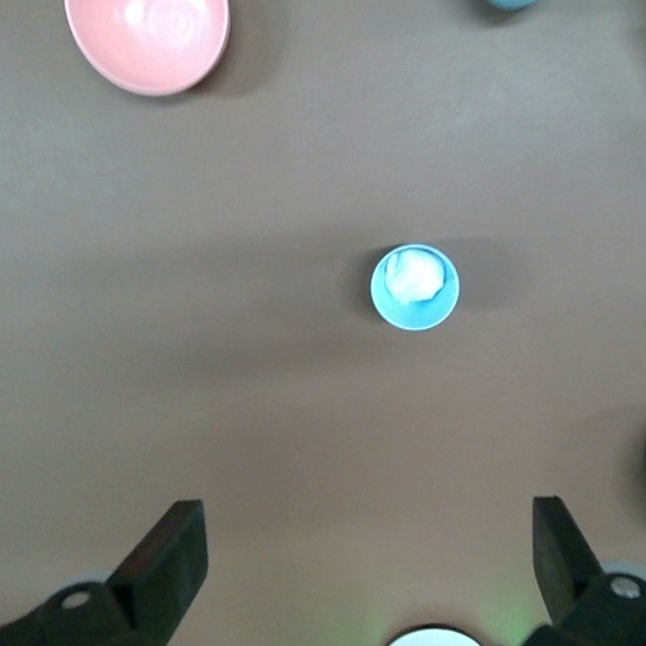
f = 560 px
I'm wondering whether the cup at x=415, y=279 is less wide than 20 centimeters. yes
What distance is the cup at x=415, y=279 from the camera at (centimeters)? Number only. 54.1
